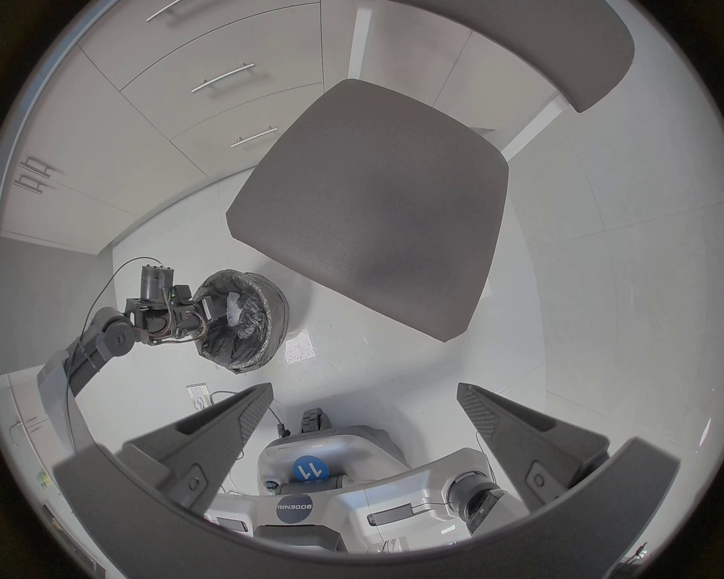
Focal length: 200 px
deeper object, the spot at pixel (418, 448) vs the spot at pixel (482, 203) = The spot at pixel (418, 448).
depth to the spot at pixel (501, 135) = 63.3 cm.
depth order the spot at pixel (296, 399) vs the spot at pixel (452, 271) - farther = The spot at pixel (296, 399).
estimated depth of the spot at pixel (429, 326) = 24.3 cm.
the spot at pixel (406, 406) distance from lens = 68.1 cm.
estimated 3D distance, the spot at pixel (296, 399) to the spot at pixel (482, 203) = 79.2 cm.
